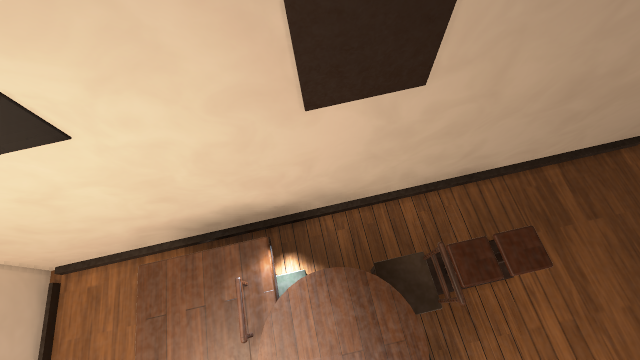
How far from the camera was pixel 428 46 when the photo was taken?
1335 millimetres

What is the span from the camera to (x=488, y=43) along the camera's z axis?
4.632 ft

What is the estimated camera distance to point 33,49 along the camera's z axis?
3.245 feet

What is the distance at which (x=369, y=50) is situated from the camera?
128.4 cm

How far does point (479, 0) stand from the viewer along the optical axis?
1183 millimetres

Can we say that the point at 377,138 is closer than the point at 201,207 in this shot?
Yes

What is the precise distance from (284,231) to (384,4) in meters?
2.368

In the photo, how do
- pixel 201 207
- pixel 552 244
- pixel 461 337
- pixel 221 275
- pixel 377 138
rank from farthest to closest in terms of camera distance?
1. pixel 552 244
2. pixel 461 337
3. pixel 201 207
4. pixel 221 275
5. pixel 377 138

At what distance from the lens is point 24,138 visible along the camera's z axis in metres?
1.326

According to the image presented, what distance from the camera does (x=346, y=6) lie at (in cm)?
107.4

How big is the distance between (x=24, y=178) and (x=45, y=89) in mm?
783

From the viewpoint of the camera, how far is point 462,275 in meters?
2.196

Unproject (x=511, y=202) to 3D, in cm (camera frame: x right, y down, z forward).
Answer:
(191.9, 22.5, 302.8)

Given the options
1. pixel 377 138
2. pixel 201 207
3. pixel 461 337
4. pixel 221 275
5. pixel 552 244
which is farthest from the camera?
pixel 552 244

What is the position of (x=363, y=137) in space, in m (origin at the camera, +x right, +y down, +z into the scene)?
(0.282, -0.276, 1.960)

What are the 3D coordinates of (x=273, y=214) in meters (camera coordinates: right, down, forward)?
(-0.454, 0.337, 2.949)

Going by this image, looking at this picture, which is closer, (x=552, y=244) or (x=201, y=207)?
(x=201, y=207)

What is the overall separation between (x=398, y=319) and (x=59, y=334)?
10.249ft

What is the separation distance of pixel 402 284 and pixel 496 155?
147.9 cm

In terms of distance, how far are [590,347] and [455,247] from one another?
1522mm

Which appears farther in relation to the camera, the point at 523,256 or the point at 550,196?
the point at 550,196

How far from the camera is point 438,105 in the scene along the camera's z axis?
180.3 cm

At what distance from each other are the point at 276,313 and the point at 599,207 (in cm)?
321.5
